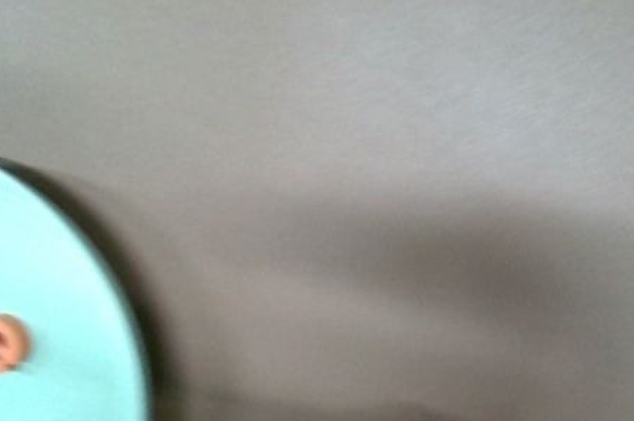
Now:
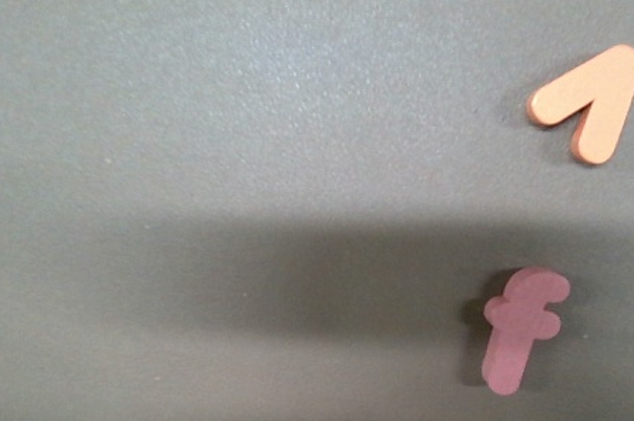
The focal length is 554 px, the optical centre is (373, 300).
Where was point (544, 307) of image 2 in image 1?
out of view
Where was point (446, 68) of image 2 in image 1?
out of view
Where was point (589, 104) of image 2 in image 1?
out of view
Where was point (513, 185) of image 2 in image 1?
out of view
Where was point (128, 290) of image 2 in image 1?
out of view
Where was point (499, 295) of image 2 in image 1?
out of view
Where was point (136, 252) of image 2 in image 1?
out of view
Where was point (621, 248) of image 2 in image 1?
out of view
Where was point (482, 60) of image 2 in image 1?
out of view
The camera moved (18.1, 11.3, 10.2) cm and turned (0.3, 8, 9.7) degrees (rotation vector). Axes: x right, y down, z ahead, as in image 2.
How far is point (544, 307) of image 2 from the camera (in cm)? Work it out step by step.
Match in image 1: out of view, so can't triangulate
Depth ≈ 14.4 cm
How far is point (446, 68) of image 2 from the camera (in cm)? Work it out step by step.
Match in image 1: out of view, so can't triangulate
Depth ≈ 12.9 cm
